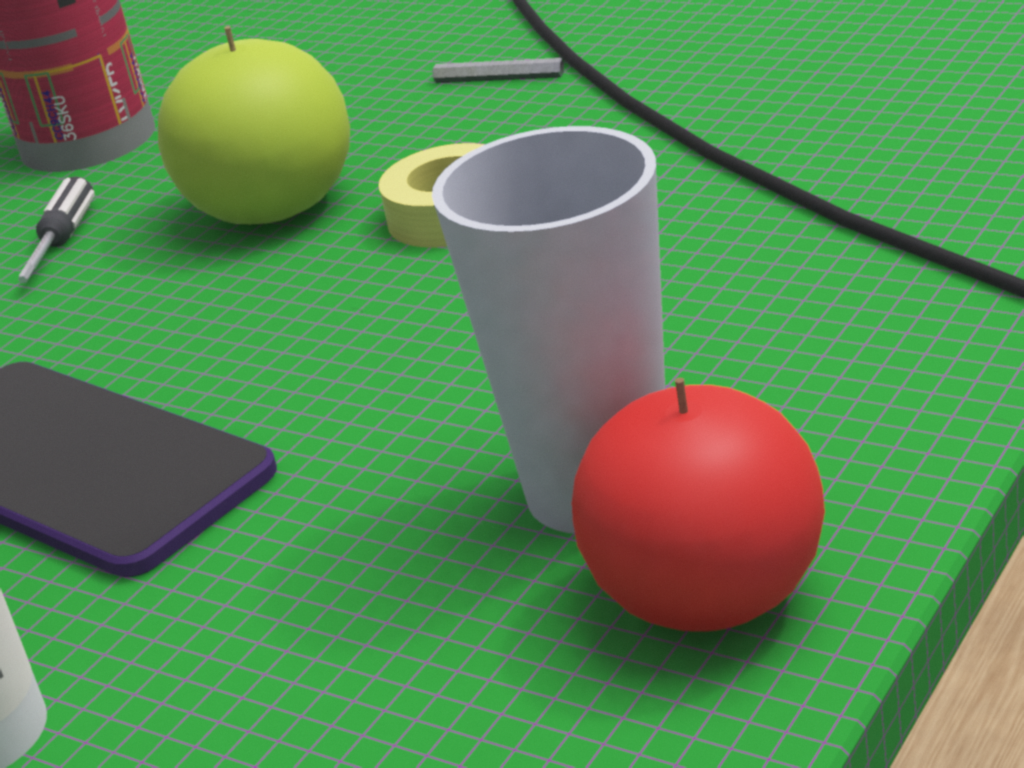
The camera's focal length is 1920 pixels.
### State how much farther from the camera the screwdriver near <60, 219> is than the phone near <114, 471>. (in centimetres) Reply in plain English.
The difference in camera distance, the screwdriver near <60, 219> minus the phone near <114, 471>, is 17.0 centimetres.

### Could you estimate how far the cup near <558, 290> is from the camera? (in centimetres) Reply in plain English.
The cup near <558, 290> has a depth from the camera of 54.0 centimetres.

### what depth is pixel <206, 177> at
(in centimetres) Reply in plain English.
Relative to the camera, pixel <206, 177> sits at a depth of 78.1 centimetres.

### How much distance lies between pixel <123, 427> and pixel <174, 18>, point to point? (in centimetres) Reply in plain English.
The direct distance between pixel <123, 427> and pixel <174, 18> works out to 43.7 centimetres.

